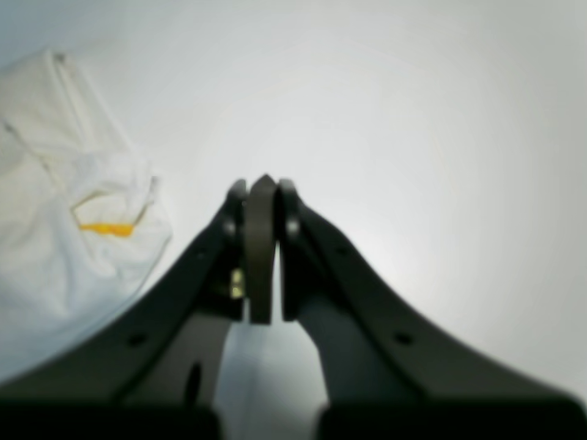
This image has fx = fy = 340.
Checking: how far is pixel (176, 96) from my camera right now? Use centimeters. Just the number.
26.7
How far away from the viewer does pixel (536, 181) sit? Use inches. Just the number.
10.0
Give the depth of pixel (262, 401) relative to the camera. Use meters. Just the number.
0.230
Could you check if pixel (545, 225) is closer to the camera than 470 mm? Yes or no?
yes
